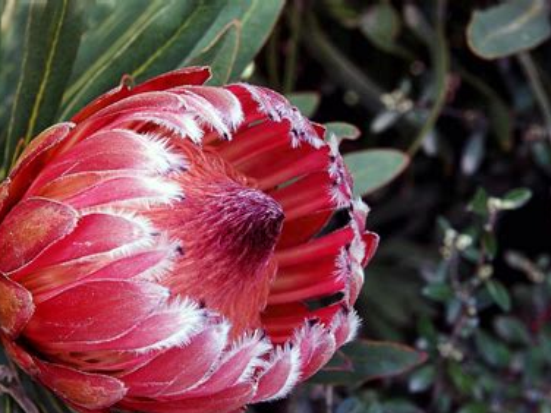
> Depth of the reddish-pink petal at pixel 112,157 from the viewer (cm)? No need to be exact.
Around 39 centimeters.
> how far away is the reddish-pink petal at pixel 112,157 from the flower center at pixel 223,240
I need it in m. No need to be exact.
Around 0.03 meters.
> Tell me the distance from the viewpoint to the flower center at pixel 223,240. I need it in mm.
Around 399 millimeters.
